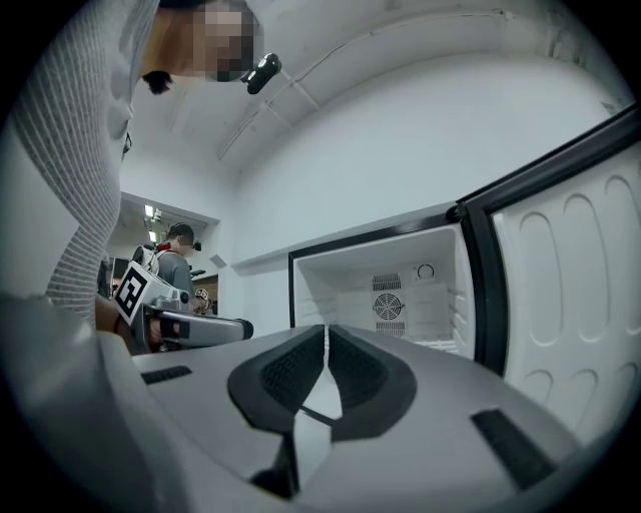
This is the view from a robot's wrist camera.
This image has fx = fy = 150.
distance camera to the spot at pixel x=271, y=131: 176.0 centimetres
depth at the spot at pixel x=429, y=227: 23.2 centimetres
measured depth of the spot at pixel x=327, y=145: 121.5 centimetres
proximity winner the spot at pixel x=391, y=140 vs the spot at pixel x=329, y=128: The spot at pixel x=391, y=140
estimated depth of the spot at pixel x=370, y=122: 98.2 centimetres
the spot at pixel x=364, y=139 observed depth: 99.5 centimetres
